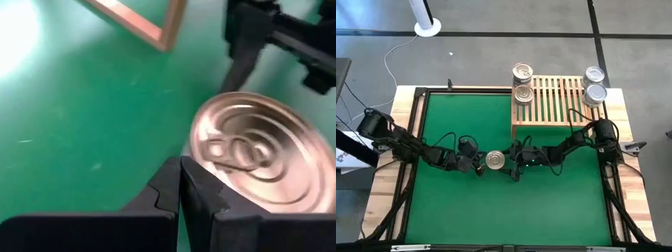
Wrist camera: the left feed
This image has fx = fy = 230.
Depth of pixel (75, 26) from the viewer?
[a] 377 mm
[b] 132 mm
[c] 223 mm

[c] 223 mm

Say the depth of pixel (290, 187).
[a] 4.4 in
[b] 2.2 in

[a] 4.4 in

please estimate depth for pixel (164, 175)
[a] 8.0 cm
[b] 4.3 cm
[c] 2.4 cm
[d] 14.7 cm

[a] 8.0 cm

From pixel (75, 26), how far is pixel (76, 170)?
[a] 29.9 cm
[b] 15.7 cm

[b] 15.7 cm

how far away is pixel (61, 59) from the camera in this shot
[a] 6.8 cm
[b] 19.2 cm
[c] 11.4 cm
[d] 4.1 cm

[b] 19.2 cm

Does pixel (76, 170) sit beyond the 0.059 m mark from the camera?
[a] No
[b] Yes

[b] Yes

